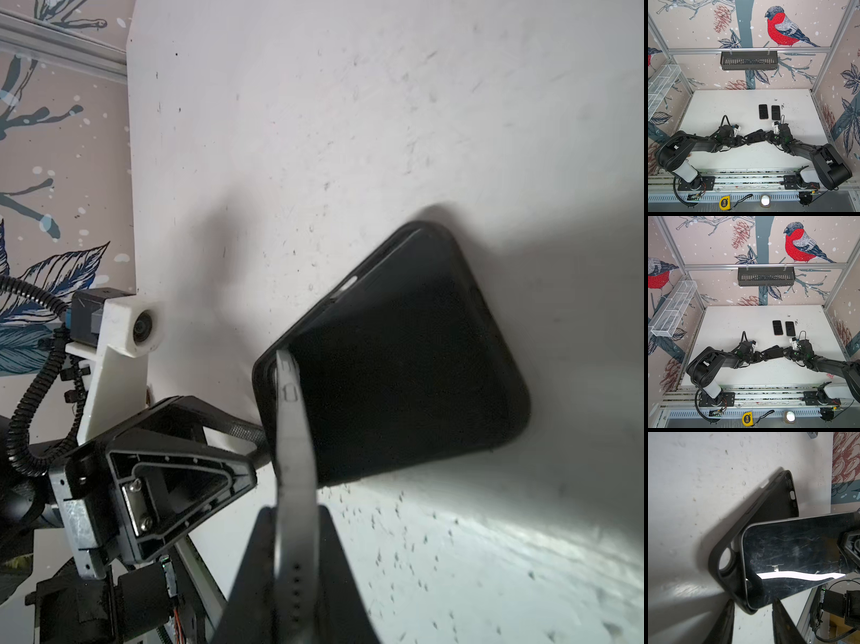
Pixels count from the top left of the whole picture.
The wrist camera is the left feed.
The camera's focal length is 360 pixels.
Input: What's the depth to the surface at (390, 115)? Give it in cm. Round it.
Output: 14cm
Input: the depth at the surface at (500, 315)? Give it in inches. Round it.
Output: 4in
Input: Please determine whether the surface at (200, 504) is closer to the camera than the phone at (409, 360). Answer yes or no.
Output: No
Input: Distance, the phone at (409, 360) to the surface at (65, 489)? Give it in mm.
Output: 185mm
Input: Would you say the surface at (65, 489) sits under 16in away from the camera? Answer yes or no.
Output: Yes
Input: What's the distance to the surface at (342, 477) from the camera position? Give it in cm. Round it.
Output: 17cm
